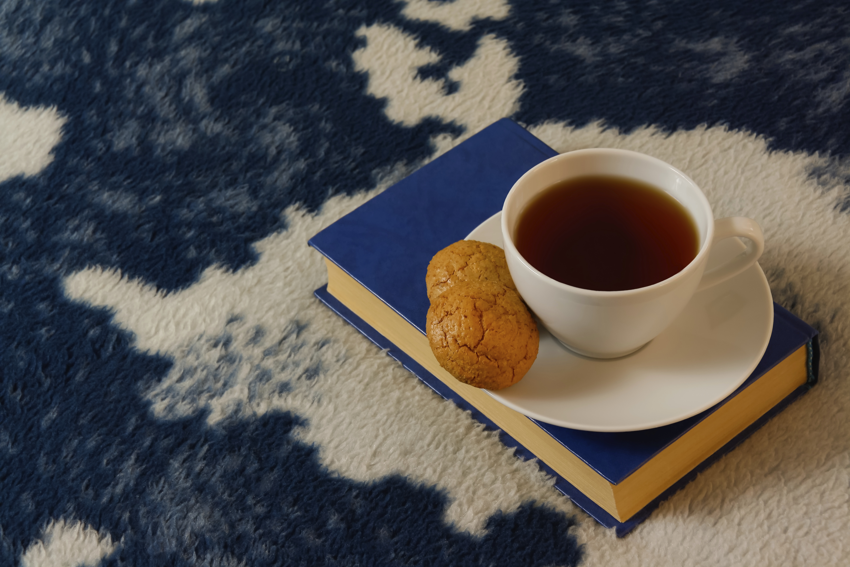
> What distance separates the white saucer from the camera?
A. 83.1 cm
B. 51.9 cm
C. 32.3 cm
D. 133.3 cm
B.
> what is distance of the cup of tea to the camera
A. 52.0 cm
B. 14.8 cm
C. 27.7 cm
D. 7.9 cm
A.
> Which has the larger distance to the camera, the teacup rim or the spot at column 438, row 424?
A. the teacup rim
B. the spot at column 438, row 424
B.
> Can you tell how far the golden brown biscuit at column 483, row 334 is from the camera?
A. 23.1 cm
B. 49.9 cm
B.
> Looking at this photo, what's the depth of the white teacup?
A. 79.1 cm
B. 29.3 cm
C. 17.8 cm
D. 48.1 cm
D.
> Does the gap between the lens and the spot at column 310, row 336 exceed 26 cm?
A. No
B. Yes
B.
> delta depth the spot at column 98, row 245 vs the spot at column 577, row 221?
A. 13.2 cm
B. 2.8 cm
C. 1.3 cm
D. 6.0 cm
A.
